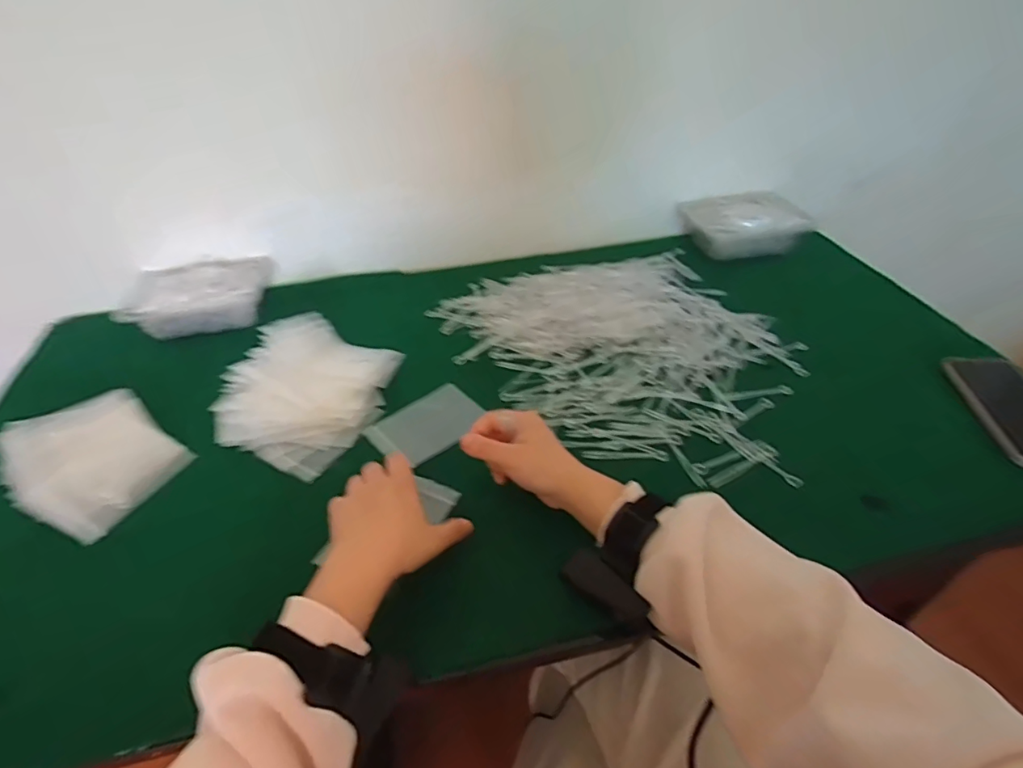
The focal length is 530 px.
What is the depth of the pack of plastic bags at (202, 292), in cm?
75.6
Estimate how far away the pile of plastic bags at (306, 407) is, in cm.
62.3
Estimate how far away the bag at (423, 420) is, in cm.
59.2
